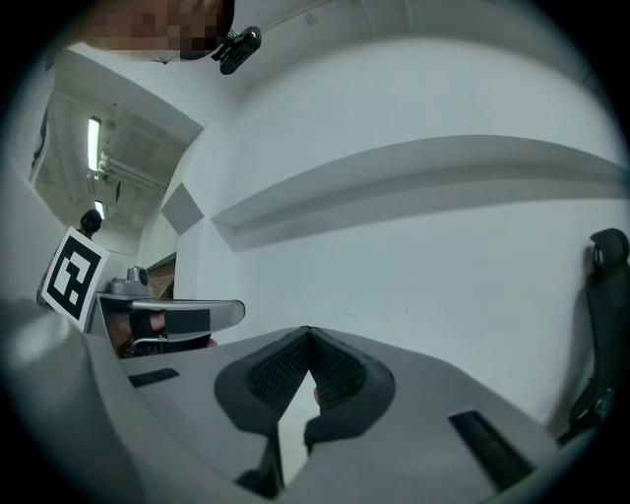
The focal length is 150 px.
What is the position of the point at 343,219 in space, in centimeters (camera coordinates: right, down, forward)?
(9.6, -11.4, 50.2)

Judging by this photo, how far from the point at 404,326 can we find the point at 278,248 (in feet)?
1.716

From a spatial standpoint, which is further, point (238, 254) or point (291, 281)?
point (238, 254)

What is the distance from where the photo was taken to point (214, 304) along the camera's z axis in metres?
0.116

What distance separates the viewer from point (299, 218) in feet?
1.906

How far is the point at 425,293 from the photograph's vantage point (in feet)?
1.165

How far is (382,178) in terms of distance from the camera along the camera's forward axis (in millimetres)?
452

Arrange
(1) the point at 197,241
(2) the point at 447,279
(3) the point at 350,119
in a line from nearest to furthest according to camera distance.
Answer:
(2) the point at 447,279 < (3) the point at 350,119 < (1) the point at 197,241

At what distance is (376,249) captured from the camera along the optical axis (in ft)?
1.436

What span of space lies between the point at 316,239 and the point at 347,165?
0.266 metres

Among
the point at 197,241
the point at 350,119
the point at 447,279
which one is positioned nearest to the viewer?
the point at 447,279

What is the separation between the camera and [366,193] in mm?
480

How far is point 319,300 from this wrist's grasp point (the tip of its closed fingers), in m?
0.398

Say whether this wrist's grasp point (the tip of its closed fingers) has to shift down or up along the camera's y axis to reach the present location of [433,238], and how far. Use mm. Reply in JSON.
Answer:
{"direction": "up", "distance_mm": 92}

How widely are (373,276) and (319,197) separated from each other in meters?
0.351

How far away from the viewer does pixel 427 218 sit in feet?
1.256

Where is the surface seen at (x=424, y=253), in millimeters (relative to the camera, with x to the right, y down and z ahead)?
(316, 4, 374)

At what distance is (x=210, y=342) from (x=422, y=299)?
0.478m

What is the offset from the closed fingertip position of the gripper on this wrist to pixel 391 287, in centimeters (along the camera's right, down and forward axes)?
(22.8, 5.2, 29.4)

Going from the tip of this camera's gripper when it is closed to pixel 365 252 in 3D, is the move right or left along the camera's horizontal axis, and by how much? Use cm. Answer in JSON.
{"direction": "right", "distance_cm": 16.4}

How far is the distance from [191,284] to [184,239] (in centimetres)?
31.2

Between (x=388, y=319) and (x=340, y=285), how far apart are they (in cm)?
17.8

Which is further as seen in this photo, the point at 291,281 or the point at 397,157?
the point at 291,281

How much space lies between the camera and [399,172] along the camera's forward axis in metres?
0.418

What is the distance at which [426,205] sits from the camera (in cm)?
38.8

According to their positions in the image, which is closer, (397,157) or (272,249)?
(397,157)

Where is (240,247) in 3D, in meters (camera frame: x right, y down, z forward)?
(-0.380, -0.023, 0.711)
